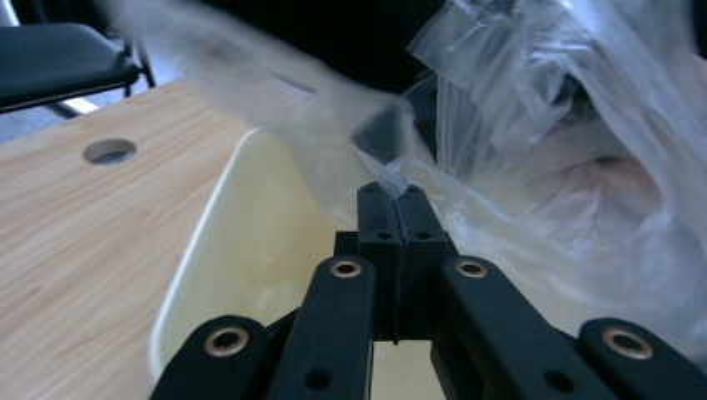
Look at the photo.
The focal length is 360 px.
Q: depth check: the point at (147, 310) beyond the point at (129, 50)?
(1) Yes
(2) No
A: (2) No
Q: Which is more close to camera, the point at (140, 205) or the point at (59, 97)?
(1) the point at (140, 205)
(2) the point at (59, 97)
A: (1) the point at (140, 205)
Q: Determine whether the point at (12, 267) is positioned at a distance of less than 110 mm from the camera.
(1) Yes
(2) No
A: (2) No
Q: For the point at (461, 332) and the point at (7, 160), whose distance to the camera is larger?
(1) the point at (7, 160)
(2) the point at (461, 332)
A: (1) the point at (7, 160)
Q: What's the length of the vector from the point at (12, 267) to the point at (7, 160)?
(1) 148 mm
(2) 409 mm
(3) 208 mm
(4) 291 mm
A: (1) 148 mm
